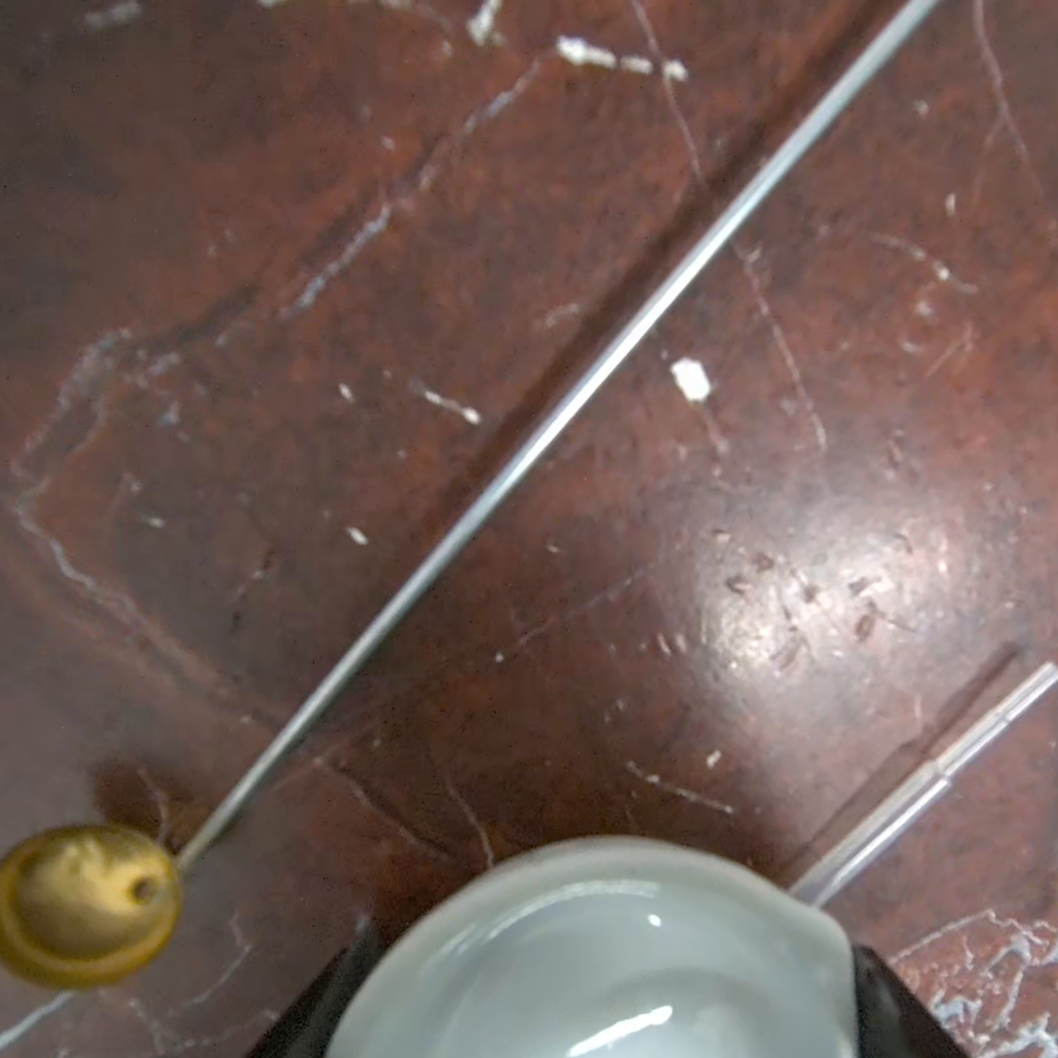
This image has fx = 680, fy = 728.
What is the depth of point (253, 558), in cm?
8.0
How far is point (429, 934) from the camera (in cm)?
7.4
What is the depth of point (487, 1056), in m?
0.07
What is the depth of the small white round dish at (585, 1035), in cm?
7.8
